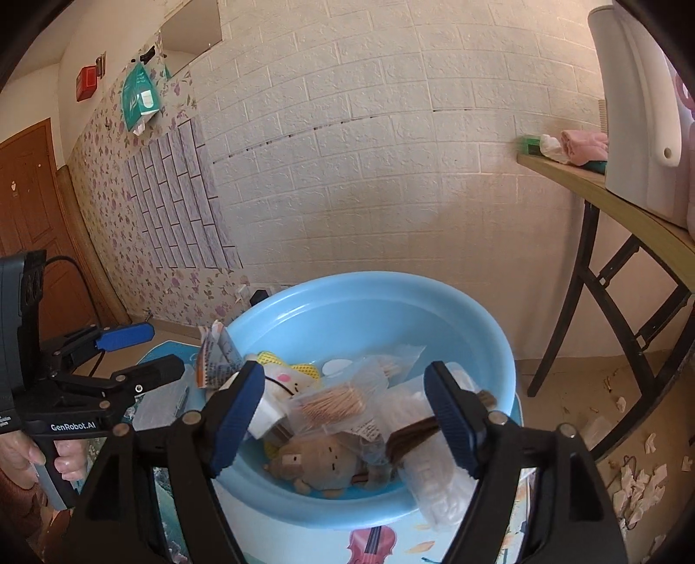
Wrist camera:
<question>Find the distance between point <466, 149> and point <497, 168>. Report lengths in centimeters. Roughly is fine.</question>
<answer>About 9 centimetres, straight-line.</answer>
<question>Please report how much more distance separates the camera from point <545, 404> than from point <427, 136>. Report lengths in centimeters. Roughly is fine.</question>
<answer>It's 14 centimetres farther away.</answer>
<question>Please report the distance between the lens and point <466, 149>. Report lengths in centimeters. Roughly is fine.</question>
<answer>It's roughly 50 centimetres from the lens.</answer>
